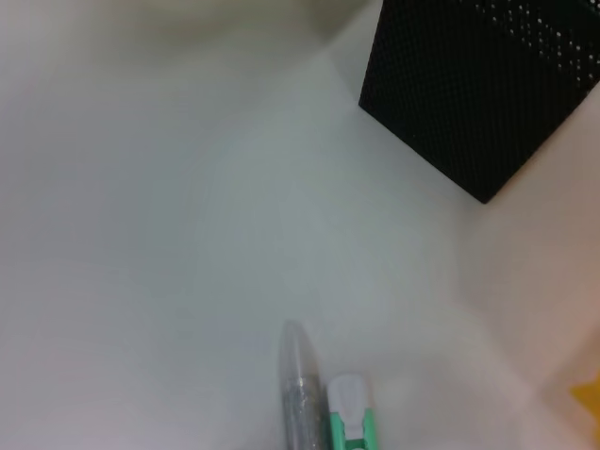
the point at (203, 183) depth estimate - 24.0 cm
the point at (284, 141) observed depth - 24.9 cm
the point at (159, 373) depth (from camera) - 21.2 cm
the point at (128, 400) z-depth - 20.8 cm
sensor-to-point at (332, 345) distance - 21.8 cm
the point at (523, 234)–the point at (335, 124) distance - 9.2 cm
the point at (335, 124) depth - 25.3 cm
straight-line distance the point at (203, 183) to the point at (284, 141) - 4.0 cm
